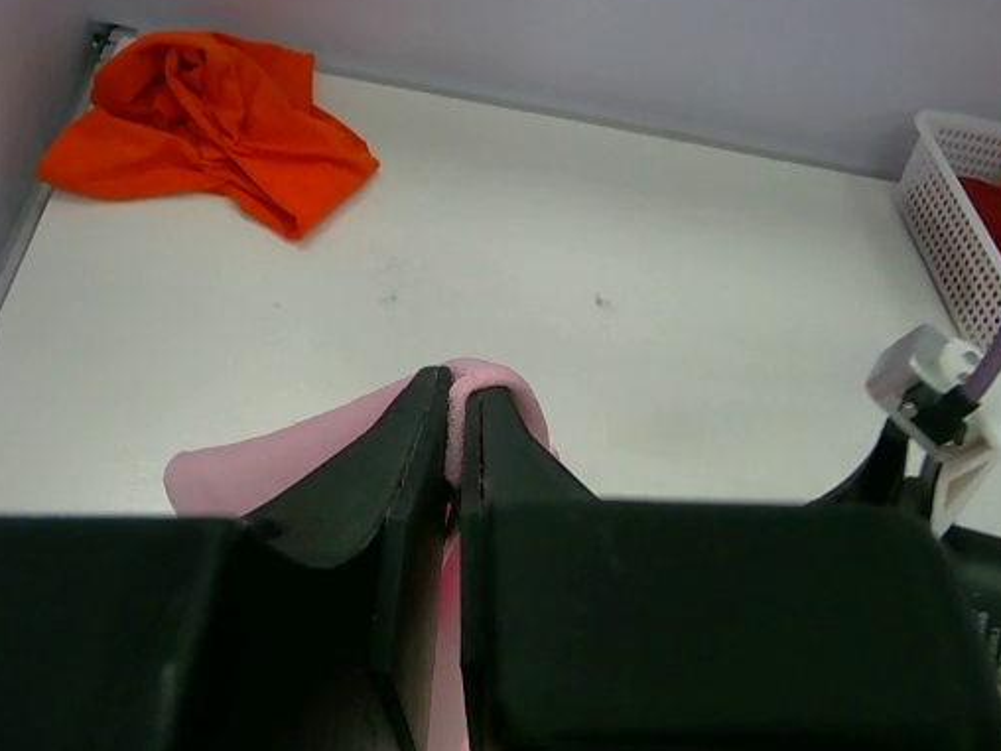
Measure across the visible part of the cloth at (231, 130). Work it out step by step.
Actual size ≈ 24.3 cm
Edges: (93, 103), (375, 160)
Size in the image = √((375 - 93)² + (160 - 103)²) = 288 px
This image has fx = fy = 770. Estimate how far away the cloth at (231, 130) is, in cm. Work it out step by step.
Distance from the camera = focal length × actual size / size in the image = 770 × 24.3 / 288 = 65.0 cm
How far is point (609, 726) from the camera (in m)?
0.030
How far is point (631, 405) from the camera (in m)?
0.643
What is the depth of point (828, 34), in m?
0.817
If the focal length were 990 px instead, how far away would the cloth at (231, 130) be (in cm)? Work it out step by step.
Distance from the camera = focal length × actual size / size in the image = 990 × 24.3 / 288 = 83.5 cm
